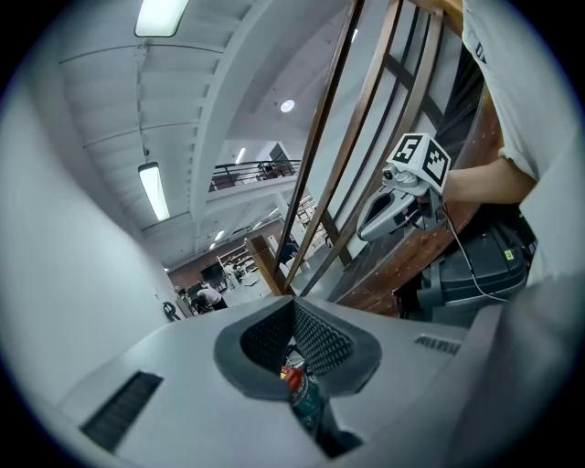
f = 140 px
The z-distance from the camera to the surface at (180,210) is 2.40 m.
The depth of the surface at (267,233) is 6.04 m.
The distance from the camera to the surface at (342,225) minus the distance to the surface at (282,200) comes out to -2.21 m.
